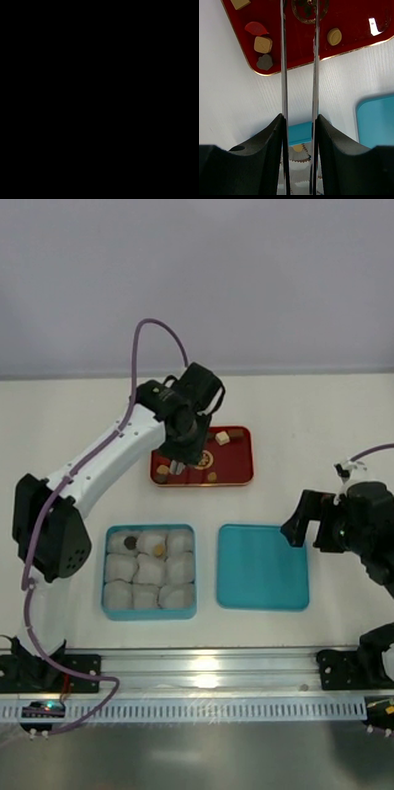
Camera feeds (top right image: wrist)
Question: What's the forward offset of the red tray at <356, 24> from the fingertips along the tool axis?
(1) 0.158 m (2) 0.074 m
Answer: 1

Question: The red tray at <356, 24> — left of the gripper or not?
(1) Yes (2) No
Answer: 2

